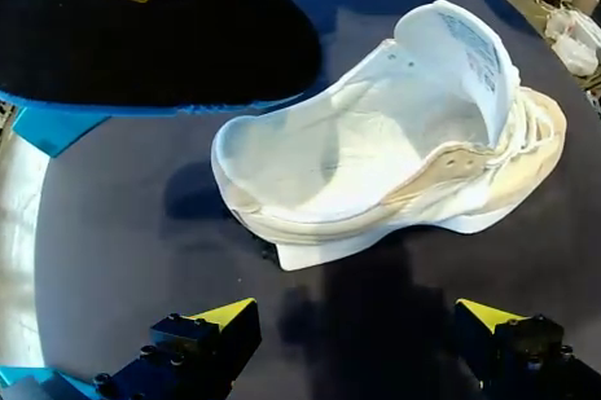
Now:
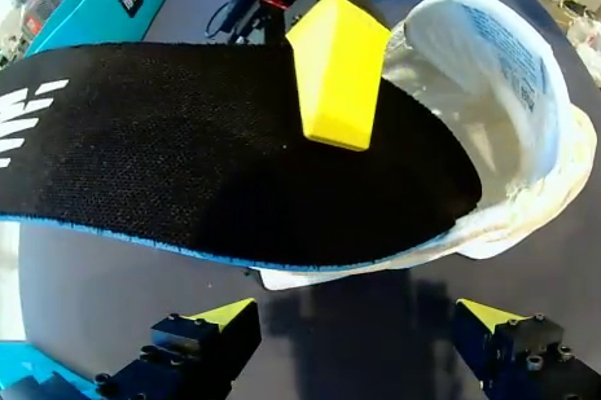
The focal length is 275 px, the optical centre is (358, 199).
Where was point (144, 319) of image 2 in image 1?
hidden
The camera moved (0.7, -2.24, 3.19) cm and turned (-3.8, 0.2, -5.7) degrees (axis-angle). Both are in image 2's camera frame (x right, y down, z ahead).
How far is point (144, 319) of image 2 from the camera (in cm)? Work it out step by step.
In image 1: hidden, so can't triangulate
Depth by eye: about 17.0 cm
